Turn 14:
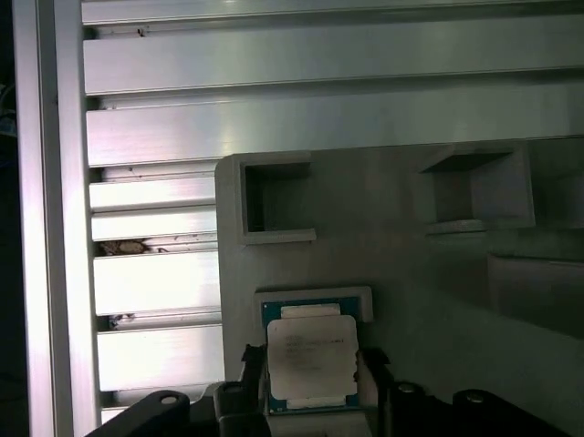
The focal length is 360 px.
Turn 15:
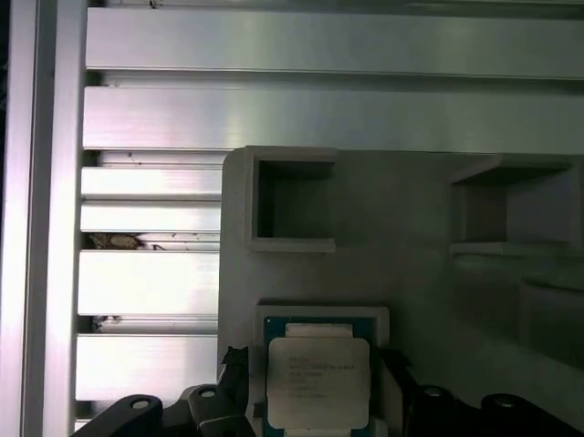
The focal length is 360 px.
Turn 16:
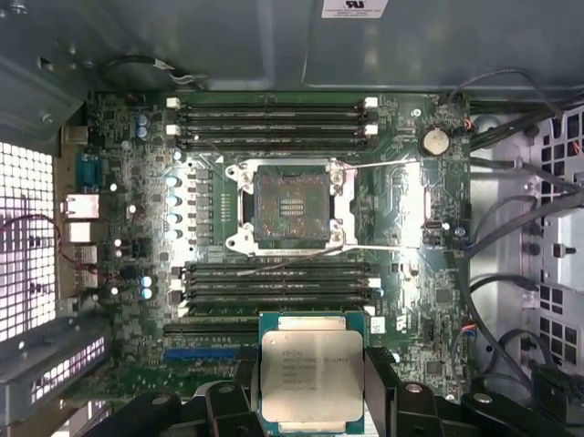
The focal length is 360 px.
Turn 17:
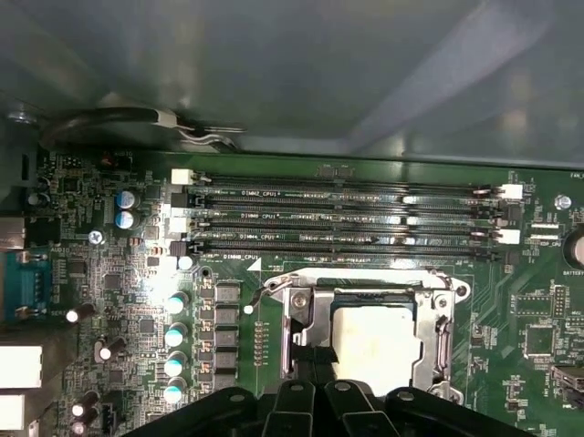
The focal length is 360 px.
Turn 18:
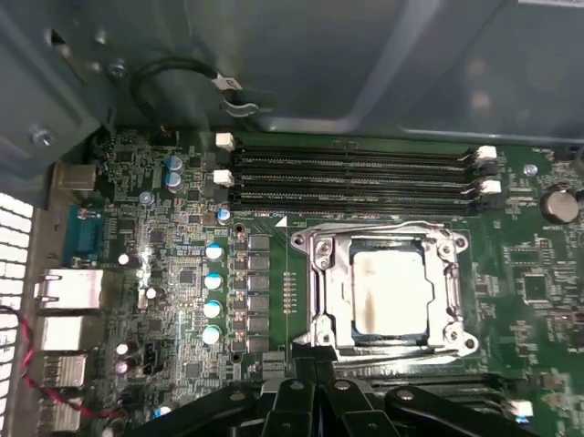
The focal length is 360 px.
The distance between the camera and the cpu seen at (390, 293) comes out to 19.2 centimetres.
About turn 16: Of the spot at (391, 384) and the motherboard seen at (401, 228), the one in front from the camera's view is the spot at (391, 384).
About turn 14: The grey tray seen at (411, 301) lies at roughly 18.8 centimetres from the camera.
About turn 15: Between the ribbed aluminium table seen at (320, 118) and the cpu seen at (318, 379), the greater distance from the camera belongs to the ribbed aluminium table.
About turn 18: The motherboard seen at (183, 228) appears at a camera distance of 19.5 centimetres.
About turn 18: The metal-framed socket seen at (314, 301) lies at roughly 19.1 centimetres from the camera.
